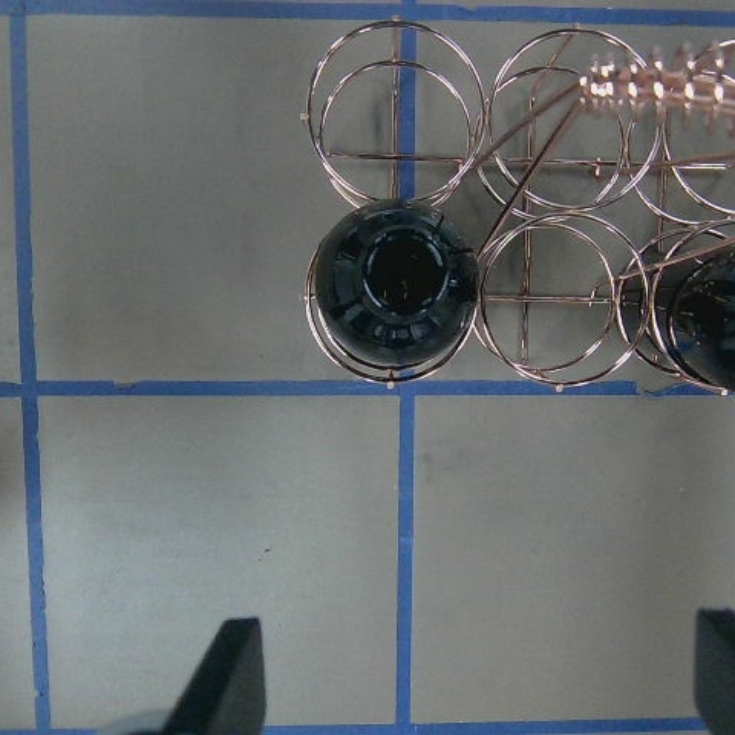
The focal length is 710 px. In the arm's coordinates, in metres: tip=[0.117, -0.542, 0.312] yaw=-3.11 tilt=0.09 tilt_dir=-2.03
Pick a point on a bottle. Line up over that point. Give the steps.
Bottle: pixel (395, 268)
Where the gripper would land: (421, 439)
Error right in the picture: about -0.015 m
Error up in the picture: about 0.094 m
Picture right, in the arm's axes = (cos(yaw), sin(yaw)) = (cos(-3.11), sin(-3.11)) = (-1.000, -0.032)
Picture up, in the arm's axes = (-sin(yaw), cos(yaw)) = (0.032, -1.000)
Move = error right * picture right + error up * picture up = -0.015 * (-1.000, -0.032) + 0.094 * (0.032, -1.000) = (0.018, -0.094) m
Target = tip + move = (0.117, -0.542) + (0.018, -0.094) = (0.135, -0.636) m
Distance to move = sqrt(0.018^2 + (-0.094)^2) = 0.096 m
Lined up to begin with (within 0.02 m)? 0.096 >= 0.02, so no
